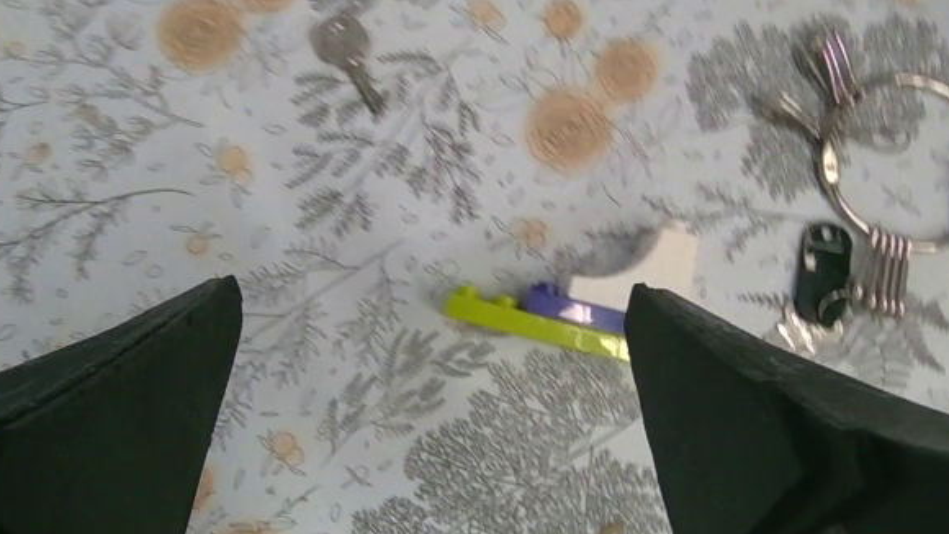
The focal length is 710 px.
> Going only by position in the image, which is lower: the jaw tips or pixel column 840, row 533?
In the image, pixel column 840, row 533 appears lower than the jaw tips.
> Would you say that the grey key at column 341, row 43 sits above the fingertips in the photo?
Yes.
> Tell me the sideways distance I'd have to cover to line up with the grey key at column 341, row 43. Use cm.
For the grey key at column 341, row 43: 4.5 cm left.
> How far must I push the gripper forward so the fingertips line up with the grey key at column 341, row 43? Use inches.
It's 7.8 in.
